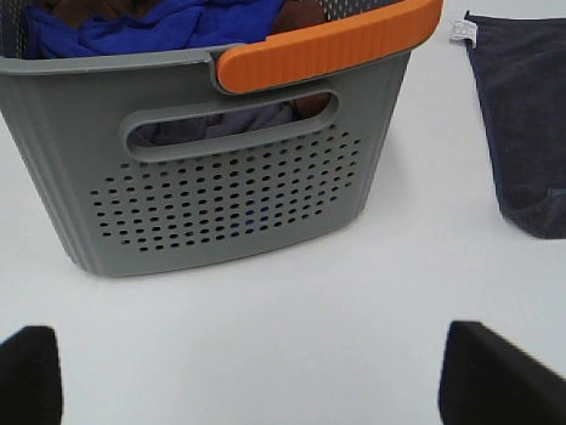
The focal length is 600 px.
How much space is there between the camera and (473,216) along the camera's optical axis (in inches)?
18.73

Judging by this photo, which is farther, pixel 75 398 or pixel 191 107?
pixel 75 398

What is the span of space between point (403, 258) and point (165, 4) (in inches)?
12.55

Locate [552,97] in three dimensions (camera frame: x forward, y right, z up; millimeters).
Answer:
(571, 247, 106)

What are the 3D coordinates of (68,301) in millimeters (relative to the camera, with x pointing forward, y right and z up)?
(409, -148, -62)

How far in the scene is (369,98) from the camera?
349 mm

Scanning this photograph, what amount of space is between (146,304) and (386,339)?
0.164m

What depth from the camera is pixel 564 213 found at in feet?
1.542

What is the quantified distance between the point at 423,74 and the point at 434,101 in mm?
41

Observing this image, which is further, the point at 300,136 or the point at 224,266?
the point at 224,266

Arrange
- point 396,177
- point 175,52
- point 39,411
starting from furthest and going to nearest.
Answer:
point 396,177, point 175,52, point 39,411

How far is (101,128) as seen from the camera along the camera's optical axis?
0.992 ft

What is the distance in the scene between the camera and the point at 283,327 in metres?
0.404

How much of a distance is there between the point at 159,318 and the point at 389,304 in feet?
0.518

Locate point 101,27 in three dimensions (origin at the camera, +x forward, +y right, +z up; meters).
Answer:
(0.522, -0.160, 0.163)

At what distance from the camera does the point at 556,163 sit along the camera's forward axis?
513mm

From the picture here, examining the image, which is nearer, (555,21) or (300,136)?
(300,136)

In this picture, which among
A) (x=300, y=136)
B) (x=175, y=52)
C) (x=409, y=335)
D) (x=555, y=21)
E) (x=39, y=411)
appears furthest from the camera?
(x=555, y=21)

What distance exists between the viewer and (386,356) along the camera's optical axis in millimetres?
394

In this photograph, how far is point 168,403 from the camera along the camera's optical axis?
366 millimetres

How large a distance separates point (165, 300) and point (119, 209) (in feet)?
0.283

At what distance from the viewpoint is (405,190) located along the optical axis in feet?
1.611

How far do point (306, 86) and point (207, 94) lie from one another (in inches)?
2.14
